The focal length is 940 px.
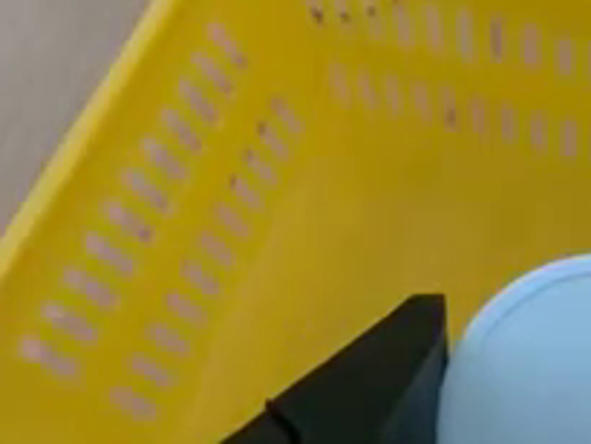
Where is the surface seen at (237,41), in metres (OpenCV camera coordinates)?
(-0.011, -0.038, 0.203)

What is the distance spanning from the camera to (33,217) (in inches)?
6.75

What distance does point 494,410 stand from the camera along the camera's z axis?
0.096 metres

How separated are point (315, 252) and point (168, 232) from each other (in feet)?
0.120

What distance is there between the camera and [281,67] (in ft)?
0.702

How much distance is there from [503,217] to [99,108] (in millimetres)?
87

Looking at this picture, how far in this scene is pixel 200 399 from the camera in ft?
0.692

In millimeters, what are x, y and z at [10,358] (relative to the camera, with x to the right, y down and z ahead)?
(-46, 23, 173)

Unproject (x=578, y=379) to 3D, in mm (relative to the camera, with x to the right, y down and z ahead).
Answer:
(29, 16, 94)

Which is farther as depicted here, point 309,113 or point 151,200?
point 309,113

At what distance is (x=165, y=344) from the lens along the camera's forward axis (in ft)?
0.663

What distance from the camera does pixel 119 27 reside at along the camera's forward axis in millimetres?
273

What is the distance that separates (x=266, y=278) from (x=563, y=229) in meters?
0.068

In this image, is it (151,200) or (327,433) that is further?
(151,200)

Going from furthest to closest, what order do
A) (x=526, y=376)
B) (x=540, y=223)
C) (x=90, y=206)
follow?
(x=540, y=223) > (x=90, y=206) > (x=526, y=376)

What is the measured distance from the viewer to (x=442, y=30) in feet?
0.617

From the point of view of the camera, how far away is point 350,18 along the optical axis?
0.199m

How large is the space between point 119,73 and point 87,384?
58mm

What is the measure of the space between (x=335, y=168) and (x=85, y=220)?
67 millimetres

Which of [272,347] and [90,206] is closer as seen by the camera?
[90,206]

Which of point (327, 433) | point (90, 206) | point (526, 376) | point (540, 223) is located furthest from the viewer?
point (540, 223)

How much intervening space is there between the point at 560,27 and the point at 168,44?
2.98 inches

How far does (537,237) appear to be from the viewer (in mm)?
202
